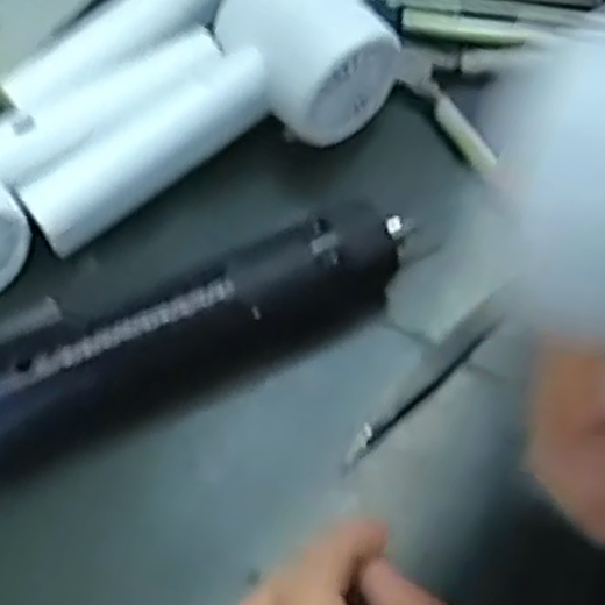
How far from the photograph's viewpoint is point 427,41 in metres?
0.42

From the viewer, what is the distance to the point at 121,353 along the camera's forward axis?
312 mm

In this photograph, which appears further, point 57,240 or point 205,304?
point 57,240

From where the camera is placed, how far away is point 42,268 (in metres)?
0.36

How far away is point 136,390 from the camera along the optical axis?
321mm

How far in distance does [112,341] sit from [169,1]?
156 mm

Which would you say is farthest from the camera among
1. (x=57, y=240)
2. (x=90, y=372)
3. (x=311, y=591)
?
(x=57, y=240)

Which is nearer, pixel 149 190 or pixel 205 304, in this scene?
pixel 205 304

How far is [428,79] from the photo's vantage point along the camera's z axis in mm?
397

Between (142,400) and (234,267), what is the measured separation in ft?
0.19

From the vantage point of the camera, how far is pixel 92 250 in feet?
1.21

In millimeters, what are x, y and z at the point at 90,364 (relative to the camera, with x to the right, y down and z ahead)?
(-71, 21, 308)

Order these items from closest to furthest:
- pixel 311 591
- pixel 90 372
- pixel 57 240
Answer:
pixel 311 591 → pixel 90 372 → pixel 57 240

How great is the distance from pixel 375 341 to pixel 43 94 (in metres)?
0.16

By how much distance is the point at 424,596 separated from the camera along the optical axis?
26.8cm

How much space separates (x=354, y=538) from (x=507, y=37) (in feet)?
0.83

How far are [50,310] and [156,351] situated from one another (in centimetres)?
4.0

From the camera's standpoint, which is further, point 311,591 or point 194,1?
point 194,1

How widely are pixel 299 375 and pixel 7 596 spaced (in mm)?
127

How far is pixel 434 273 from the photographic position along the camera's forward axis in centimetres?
37.7

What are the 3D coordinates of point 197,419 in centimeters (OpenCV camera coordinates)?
(-3.9, 4.3, 33.6)

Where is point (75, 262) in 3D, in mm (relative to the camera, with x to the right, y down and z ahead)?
(-90, -16, 366)

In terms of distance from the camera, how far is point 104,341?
1.010 ft
